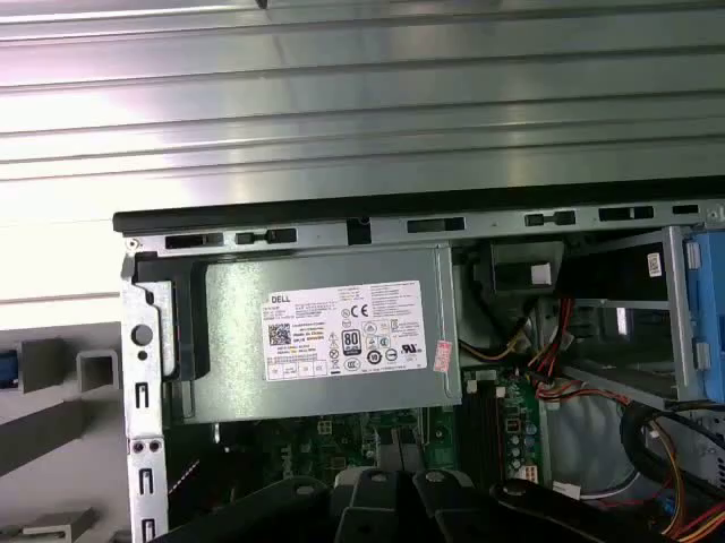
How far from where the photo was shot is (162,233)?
0.205 m

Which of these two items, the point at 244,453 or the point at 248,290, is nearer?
the point at 248,290

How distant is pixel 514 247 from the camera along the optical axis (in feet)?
0.724

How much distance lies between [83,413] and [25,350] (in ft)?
0.231

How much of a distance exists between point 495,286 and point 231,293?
0.127 metres

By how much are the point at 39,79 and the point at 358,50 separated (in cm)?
27.2

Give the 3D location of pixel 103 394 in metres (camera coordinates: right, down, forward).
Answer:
(-0.211, 0.096, 0.362)

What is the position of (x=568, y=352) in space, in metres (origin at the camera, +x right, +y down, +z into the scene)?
(0.162, 0.059, 0.351)

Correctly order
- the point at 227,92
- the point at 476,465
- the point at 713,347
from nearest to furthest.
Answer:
the point at 713,347
the point at 476,465
the point at 227,92

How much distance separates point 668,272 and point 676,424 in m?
0.230

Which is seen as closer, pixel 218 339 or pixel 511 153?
pixel 218 339

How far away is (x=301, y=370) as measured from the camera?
21.4cm

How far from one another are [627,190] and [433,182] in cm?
18.5

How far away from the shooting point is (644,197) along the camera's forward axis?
21.2 centimetres

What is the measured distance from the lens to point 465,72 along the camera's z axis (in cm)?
38.4

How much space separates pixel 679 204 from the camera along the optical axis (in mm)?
212

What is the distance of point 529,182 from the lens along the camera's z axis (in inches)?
15.04

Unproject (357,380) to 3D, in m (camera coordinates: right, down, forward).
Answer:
(-0.002, 0.050, 0.215)

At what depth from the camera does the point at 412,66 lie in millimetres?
383

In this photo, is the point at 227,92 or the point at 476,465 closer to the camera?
the point at 476,465

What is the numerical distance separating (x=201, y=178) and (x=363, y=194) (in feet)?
0.449

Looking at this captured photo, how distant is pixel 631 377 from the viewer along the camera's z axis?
0.271m

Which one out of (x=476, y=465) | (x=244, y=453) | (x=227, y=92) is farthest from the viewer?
(x=227, y=92)
